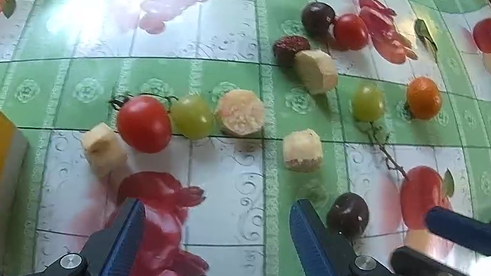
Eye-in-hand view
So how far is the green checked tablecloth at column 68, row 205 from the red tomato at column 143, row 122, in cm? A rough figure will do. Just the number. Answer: 7
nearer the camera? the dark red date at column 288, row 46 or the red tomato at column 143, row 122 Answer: red tomato
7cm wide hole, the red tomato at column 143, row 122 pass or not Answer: yes
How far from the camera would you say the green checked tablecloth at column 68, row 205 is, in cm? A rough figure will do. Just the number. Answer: 16
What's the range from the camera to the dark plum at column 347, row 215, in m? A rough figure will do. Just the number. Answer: 0.16
